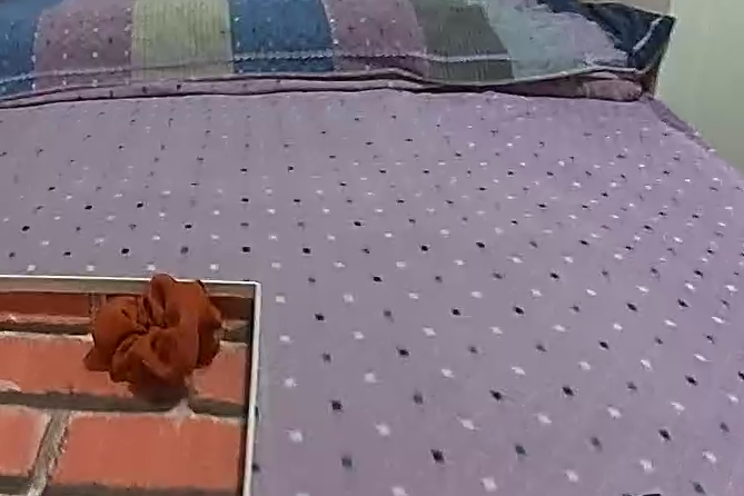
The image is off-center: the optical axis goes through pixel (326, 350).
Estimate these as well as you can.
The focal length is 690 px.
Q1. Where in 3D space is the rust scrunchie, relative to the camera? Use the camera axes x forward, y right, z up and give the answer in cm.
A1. (42.3, -10.6, -1.3)

